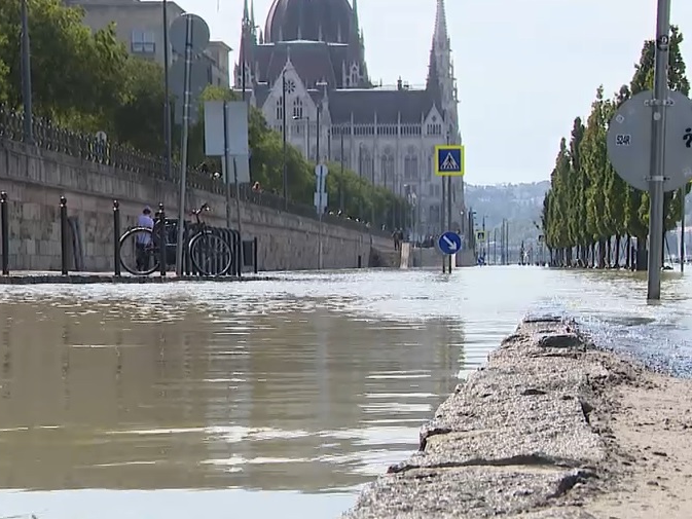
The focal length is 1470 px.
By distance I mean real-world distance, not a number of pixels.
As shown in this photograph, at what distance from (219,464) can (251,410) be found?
1.12 m

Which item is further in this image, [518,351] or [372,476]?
[518,351]

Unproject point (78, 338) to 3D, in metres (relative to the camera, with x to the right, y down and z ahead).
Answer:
(-1.46, 0.43, 8.05)

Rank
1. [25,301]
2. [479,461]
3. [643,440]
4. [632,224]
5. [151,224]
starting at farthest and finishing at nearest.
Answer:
[632,224] > [151,224] > [25,301] > [643,440] > [479,461]

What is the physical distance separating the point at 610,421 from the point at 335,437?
0.73m

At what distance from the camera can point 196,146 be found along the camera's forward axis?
72160 millimetres

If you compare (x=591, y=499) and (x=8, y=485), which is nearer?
(x=591, y=499)

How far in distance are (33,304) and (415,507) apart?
10.5 metres

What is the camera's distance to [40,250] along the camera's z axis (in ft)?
115

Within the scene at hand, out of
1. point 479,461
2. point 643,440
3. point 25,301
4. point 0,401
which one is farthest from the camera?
point 25,301

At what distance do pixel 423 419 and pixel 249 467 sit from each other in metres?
1.02

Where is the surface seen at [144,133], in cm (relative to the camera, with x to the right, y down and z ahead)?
(-913, -573, 6676)

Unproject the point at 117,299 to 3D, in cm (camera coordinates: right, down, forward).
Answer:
(-216, 38, 1398)

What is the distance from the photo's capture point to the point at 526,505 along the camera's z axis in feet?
8.26

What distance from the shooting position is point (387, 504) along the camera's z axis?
2560mm

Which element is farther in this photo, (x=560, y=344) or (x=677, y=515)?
(x=560, y=344)

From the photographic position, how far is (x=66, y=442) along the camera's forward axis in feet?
12.6

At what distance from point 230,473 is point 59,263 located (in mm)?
33892

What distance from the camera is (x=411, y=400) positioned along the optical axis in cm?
487

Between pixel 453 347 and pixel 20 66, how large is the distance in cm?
4290

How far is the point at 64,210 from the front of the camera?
943 inches

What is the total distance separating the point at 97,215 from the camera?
130 feet

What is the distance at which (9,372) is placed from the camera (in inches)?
232
